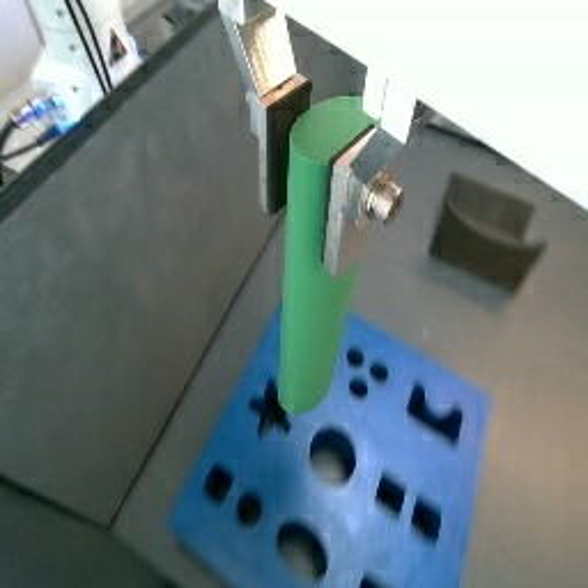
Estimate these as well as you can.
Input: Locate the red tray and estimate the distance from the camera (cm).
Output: red tray not visible
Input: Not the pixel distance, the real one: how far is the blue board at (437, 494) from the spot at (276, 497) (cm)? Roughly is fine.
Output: 14
